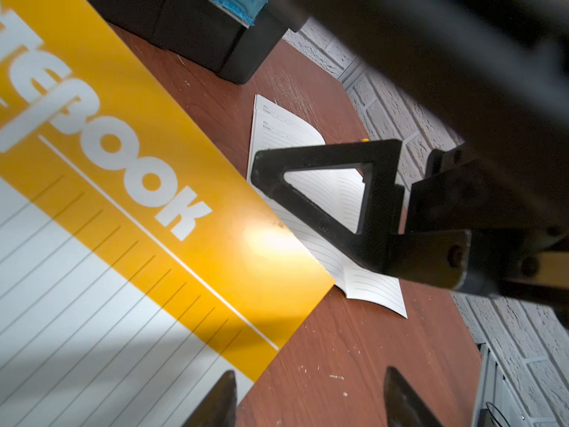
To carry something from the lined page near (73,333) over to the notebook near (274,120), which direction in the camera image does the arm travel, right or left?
right
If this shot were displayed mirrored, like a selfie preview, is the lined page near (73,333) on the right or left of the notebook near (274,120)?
right
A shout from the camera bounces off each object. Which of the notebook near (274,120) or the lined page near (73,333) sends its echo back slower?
the notebook
